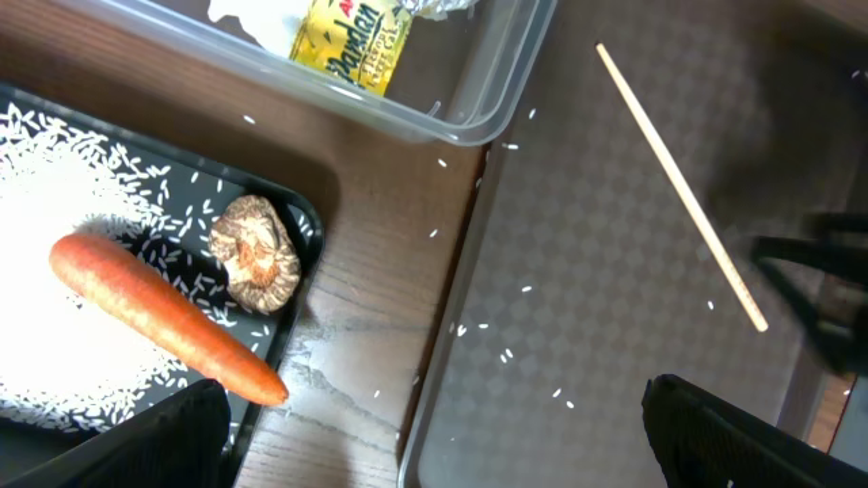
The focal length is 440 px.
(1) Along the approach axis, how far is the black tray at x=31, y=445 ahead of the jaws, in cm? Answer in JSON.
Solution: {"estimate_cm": 9.4}
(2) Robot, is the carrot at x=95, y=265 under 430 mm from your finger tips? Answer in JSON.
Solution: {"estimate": true}
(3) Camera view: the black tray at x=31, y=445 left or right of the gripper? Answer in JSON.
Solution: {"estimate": "left"}
